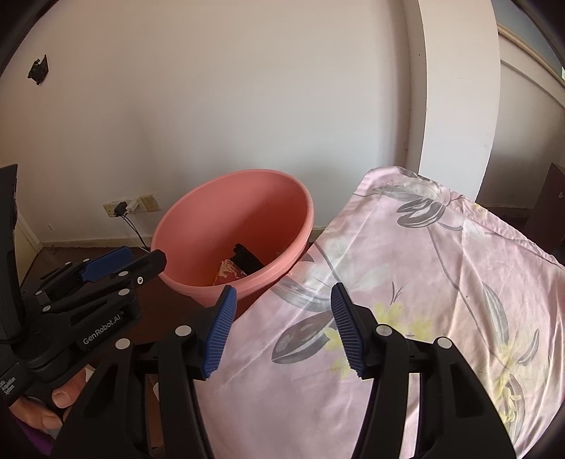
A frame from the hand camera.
The surface at (132, 270) is how far from the pink flowered cloth at (441, 282)? ~28.3 cm.
Can you tell me whether the surface at (132, 270) or the pink flowered cloth at (441, 282) is closer to the camera? The surface at (132, 270).
Depth of the surface at (407, 313) from the viewer? ~17.4 cm.
Find the distance between the surface at (342, 75) and the camera. ~45.2 cm.
what's the real distance the surface at (326, 106) to the surface at (407, 313) ~55.4 cm.
The surface at (306, 402) closer than the surface at (409, 322)? Yes.
